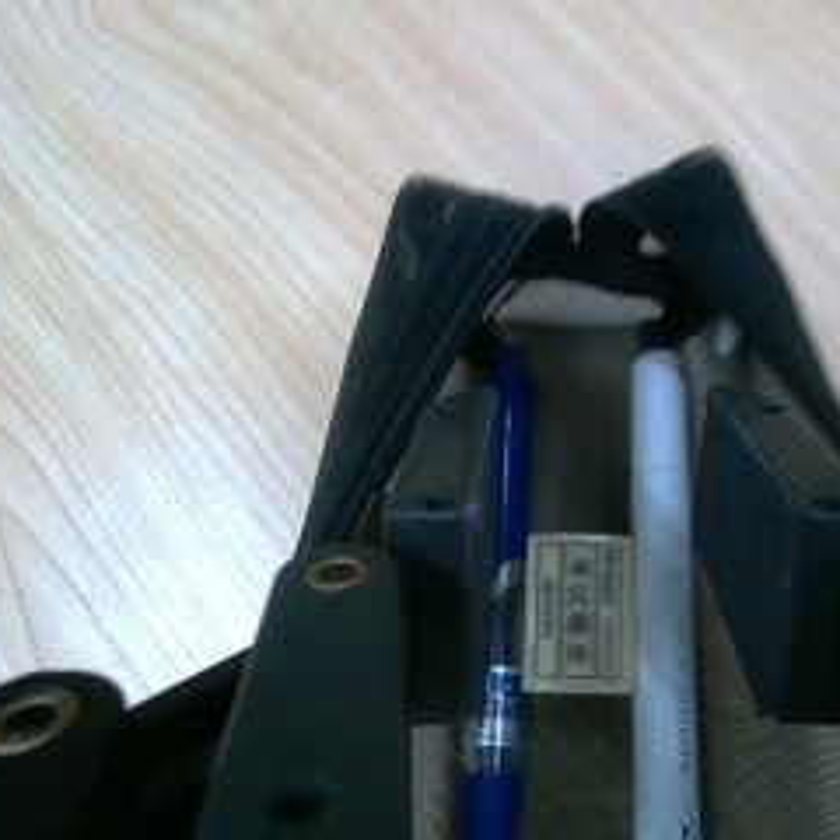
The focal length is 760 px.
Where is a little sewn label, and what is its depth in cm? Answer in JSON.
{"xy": [582, 635], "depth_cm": 15.4}
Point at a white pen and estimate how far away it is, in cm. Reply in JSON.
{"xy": [663, 579], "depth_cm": 15.3}
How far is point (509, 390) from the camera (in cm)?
18.0
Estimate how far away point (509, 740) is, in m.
0.152
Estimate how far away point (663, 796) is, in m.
0.139
